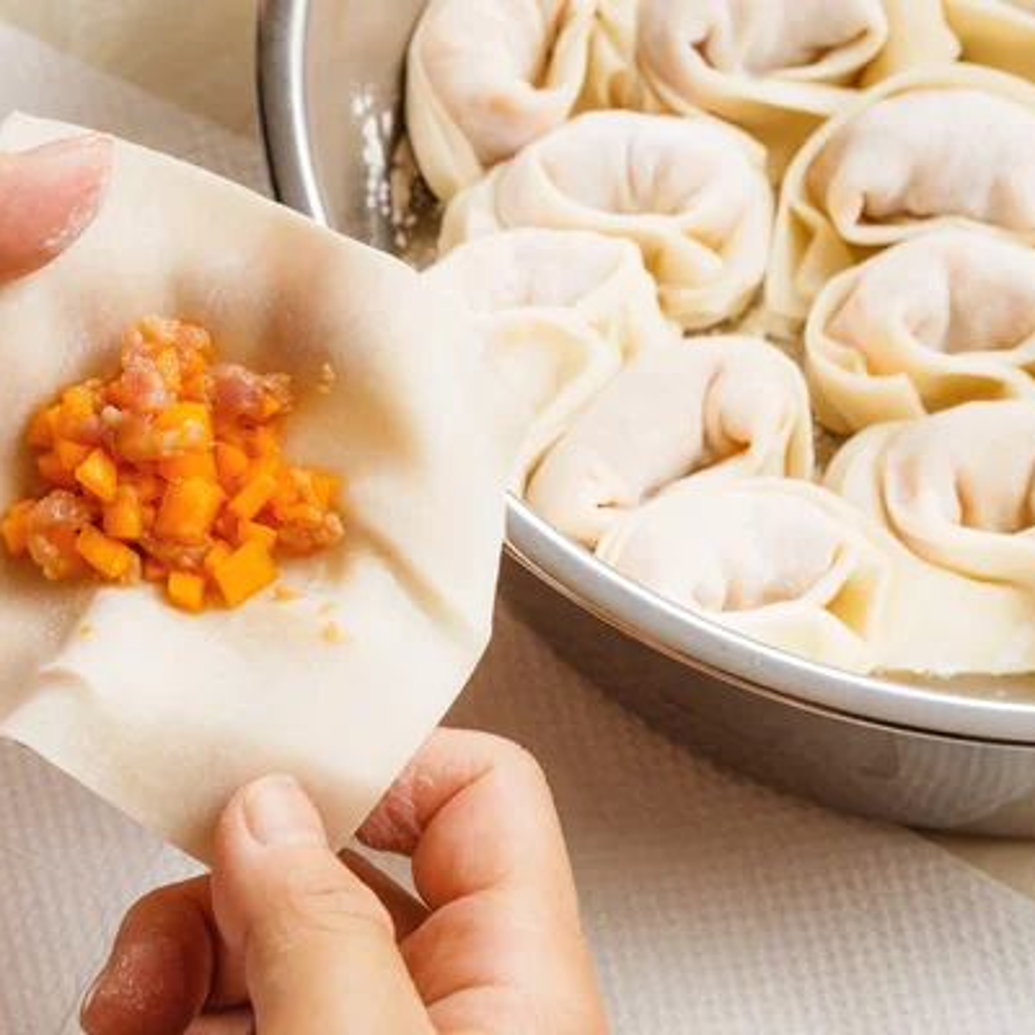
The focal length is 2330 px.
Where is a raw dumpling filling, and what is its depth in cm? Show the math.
Position in the image: (172, 477)
Edges: (37, 469), (337, 482)
Size in pixels = √((337 - 37)² + (482 - 469)²) = 300 px
Physical size ≈ 4.3 cm
Depth = focal length · physical size / size in pixels = 2330 · 4.3 / 300 = 33.4 cm
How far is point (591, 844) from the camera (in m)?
0.420
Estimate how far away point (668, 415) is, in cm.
41.7
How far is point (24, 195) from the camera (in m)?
0.336
